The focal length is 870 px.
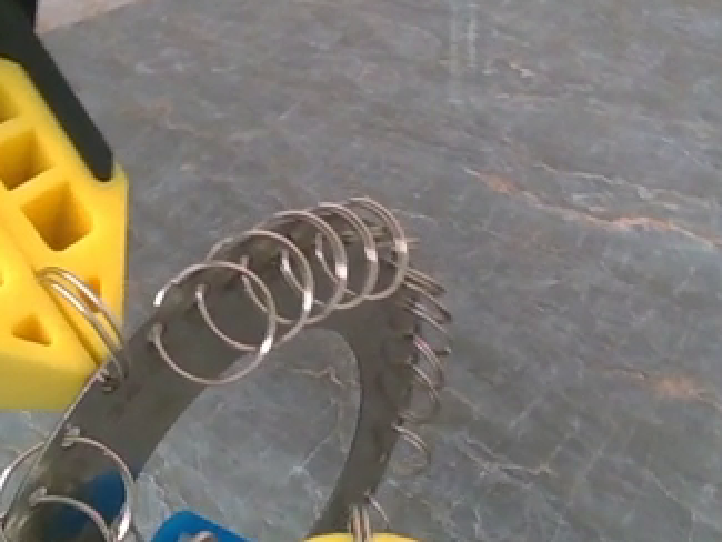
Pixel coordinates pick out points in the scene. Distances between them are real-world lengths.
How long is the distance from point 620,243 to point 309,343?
0.17 m

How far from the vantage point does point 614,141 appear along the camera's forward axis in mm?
513

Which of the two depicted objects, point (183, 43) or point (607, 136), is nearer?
point (607, 136)

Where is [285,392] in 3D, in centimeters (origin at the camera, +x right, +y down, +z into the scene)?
(-3.4, 5.4, 39.3)

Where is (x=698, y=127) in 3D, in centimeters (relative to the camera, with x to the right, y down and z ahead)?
(20.3, -8.6, 51.8)

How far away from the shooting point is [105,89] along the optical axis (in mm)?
609

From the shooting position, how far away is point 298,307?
172 mm

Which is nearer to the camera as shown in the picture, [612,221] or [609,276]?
[609,276]

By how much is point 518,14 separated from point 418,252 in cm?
27.5

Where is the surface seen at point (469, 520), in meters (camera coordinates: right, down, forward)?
(0.042, 0.097, 0.337)

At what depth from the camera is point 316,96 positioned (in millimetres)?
578

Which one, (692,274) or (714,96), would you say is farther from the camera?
(714,96)

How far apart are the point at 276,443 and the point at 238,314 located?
218mm

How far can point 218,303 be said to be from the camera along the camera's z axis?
0.533 ft

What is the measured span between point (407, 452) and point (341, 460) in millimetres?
28

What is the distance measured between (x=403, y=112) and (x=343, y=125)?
0.131ft

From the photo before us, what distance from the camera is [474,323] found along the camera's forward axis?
1.358 feet

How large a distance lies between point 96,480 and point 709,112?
0.48 meters

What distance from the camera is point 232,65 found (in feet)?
2.04

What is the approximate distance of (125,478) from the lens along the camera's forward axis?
15.7 cm

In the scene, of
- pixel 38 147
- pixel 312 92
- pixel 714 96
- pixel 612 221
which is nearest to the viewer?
pixel 38 147

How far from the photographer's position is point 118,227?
6.19 inches

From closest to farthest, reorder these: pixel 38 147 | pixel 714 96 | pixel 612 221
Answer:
pixel 38 147 → pixel 612 221 → pixel 714 96
